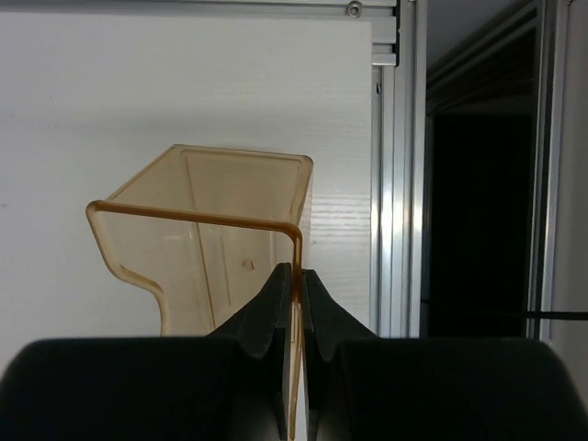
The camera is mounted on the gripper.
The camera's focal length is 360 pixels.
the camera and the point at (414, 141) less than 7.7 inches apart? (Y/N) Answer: N
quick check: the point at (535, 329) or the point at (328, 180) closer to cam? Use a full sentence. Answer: For the point at (535, 329) versus the point at (328, 180), closer to the camera is the point at (328, 180).
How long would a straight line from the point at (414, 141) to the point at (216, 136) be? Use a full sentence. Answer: Taking depth into account, the point at (414, 141) and the point at (216, 136) are 6.5 inches apart.
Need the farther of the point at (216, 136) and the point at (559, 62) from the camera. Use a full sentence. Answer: Between the point at (216, 136) and the point at (559, 62), the more distant from the lens is the point at (559, 62).
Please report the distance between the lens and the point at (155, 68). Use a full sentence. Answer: From the lens, the point at (155, 68) is about 10.7 inches away.
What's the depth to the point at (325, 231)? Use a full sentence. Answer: Relative to the camera, the point at (325, 231) sits at a depth of 11.5 inches.
